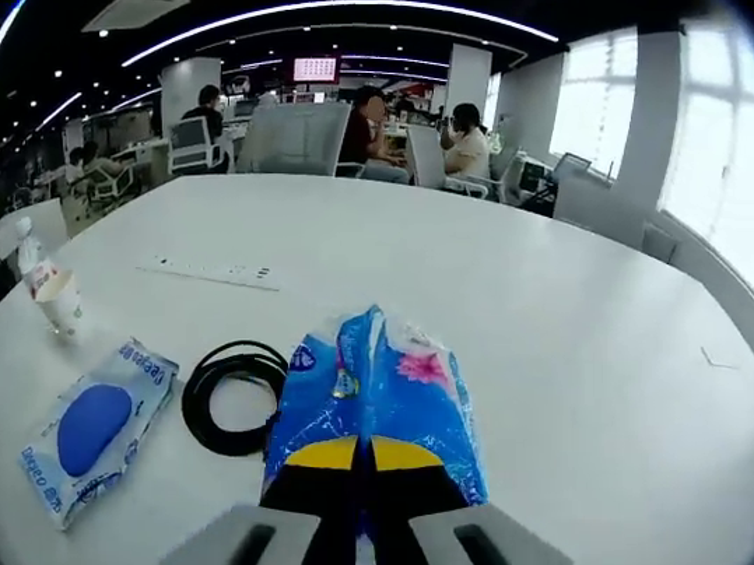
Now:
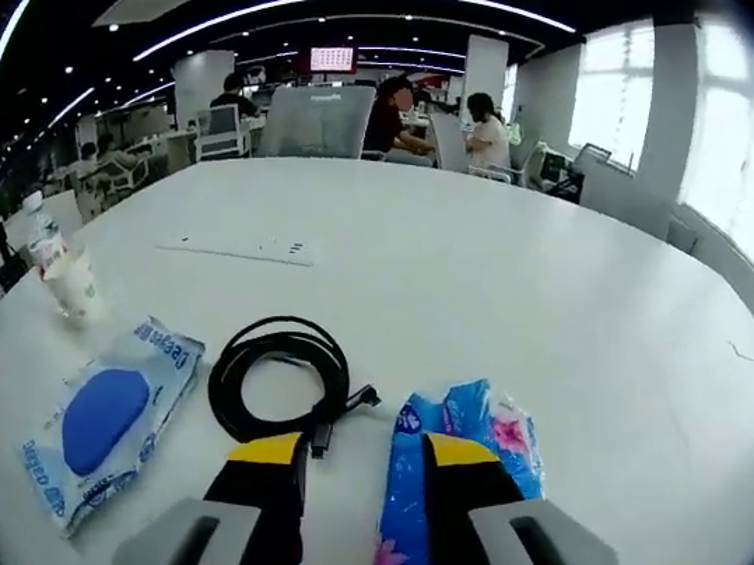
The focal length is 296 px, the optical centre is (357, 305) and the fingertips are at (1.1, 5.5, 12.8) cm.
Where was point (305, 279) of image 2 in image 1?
[271, 303]
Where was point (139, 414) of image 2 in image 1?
[124, 424]
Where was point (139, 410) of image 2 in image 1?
[123, 420]
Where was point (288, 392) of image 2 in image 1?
[248, 406]
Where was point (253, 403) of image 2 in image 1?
[219, 416]
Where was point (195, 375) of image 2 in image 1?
[170, 391]
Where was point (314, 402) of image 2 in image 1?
[267, 415]
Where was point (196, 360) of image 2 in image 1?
[171, 378]
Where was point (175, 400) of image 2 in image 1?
[154, 412]
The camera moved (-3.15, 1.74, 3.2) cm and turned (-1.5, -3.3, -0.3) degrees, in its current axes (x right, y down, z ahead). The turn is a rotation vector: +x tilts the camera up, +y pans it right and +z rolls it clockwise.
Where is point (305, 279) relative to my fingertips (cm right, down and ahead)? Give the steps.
Same point in image 1: (271, 303)
Lens distortion: too large to triangulate
Estimated depth ≈ 33.7 cm
Right of the camera = (x - centre x) * depth / focal length = (305 - 357) * 33.7 / 296 = -5.9 cm
Down from the camera = (y - centre y) * depth / focal length = (279 - 305) * 33.7 / 296 = -3.0 cm
Offset = (right, down, depth) - fingertips = (-5.9, -3.0, 33.7) - (1.1, 5.5, 12.8) = (-7.0, -8.5, 20.9) cm
Between the fingers? no
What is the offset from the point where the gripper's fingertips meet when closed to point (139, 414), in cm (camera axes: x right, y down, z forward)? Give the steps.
Same point in image 1: (124, 424)
Lens distortion: too large to triangulate
Estimated depth ≈ 17.6 cm
Right of the camera ≈ -17.5 cm
Down from the camera ≈ 8.8 cm
Offset = (right, down, depth) - fingertips = (-17.5, 8.8, 17.6) - (1.1, 5.5, 12.8) = (-18.6, 3.3, 4.8) cm
Between the fingers? no
